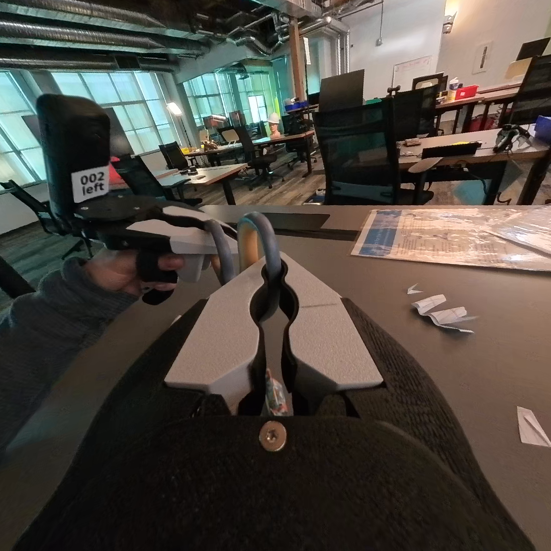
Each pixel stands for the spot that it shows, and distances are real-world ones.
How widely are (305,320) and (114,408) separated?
0.061 metres

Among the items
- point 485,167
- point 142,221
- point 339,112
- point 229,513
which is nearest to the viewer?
point 229,513

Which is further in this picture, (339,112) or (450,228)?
(339,112)

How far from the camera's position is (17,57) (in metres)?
4.250

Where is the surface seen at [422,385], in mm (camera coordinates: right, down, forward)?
(40, 30, 64)

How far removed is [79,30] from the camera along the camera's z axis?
13.158 ft

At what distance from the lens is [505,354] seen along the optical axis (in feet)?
0.758

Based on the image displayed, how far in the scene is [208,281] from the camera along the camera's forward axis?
44.4 cm

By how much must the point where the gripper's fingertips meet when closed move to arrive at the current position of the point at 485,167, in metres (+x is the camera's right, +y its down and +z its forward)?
(1.173, -0.589, 1.138)

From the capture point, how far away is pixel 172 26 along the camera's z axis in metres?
4.636

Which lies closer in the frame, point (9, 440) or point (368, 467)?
point (368, 467)

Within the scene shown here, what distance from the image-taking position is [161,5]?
4.448 m

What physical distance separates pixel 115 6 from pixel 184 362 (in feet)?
20.970

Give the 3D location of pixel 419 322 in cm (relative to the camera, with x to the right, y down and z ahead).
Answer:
(17.5, 5.7, 28.2)

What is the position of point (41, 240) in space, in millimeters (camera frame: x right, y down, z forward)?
(-4185, -629, 4139)

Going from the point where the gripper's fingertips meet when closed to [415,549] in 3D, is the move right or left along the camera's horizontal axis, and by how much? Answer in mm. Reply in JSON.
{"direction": "right", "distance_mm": 23}

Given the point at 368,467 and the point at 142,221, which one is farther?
the point at 142,221

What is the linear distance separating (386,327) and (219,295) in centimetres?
25.2

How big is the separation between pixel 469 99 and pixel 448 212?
3.572 meters

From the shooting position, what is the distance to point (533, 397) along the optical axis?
198 mm

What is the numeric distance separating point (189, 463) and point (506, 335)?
1.094 ft

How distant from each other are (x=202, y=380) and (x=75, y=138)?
0.224 metres

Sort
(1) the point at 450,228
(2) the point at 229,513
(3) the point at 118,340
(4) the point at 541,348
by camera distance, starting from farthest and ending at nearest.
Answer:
(1) the point at 450,228 → (3) the point at 118,340 → (4) the point at 541,348 → (2) the point at 229,513

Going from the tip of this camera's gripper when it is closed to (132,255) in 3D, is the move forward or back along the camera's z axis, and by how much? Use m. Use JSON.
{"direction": "forward", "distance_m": 0.063}

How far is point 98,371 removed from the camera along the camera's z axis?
0.313m

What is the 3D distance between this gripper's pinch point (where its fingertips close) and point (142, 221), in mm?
135

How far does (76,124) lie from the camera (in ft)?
0.578
